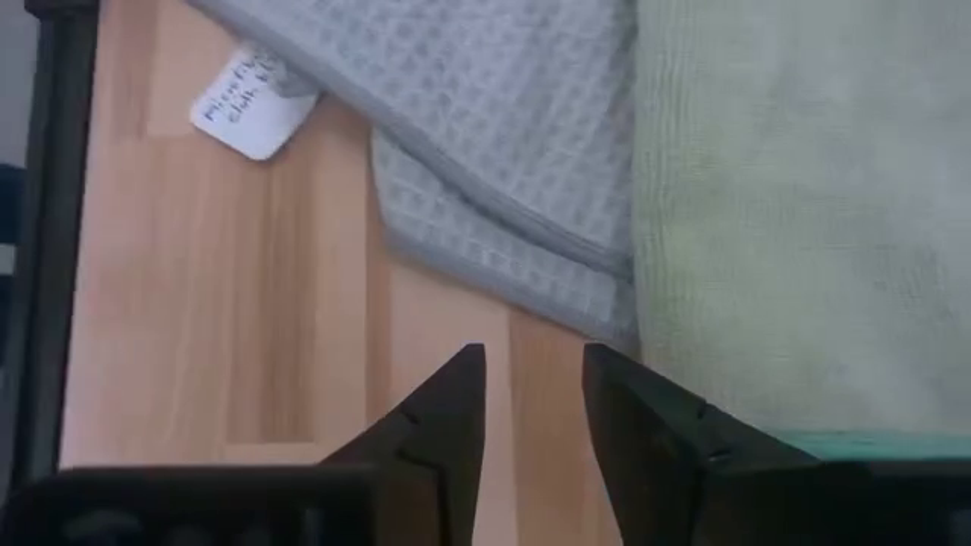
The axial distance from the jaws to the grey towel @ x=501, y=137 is six centimetres.
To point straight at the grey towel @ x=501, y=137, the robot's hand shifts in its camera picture up.
